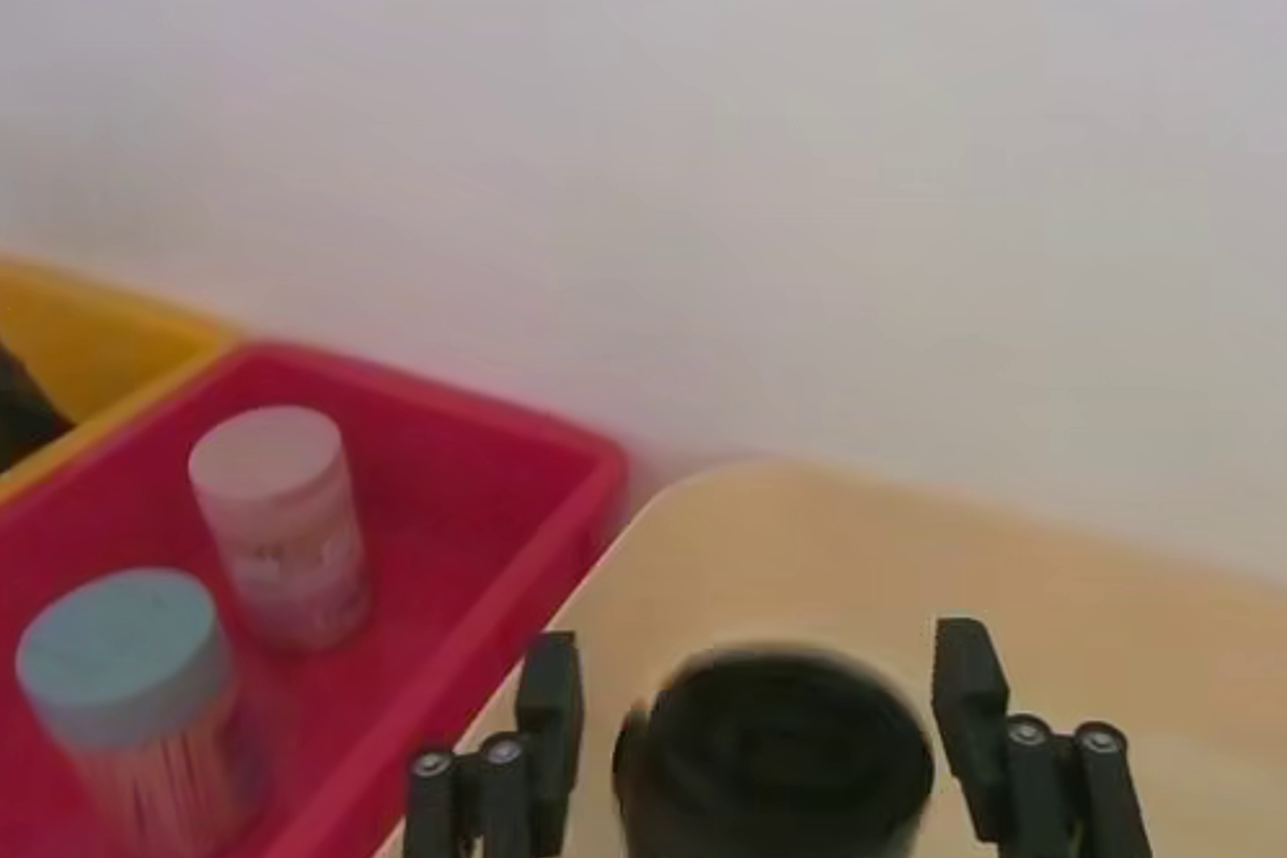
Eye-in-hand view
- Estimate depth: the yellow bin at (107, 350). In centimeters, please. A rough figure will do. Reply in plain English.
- The yellow bin at (107, 350) is at a depth of 44 centimeters.
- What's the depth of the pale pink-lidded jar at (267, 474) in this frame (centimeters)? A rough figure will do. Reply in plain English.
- The distance from the camera to the pale pink-lidded jar at (267, 474) is 33 centimeters.
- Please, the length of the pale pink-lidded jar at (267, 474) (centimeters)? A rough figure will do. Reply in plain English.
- Physically, the pale pink-lidded jar at (267, 474) is about 9 centimeters in length.
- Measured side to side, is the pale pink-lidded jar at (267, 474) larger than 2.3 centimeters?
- yes
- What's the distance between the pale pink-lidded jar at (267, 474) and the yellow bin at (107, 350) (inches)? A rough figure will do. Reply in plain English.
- The distance from the pale pink-lidded jar at (267, 474) to the yellow bin at (107, 350) is 7 inches.
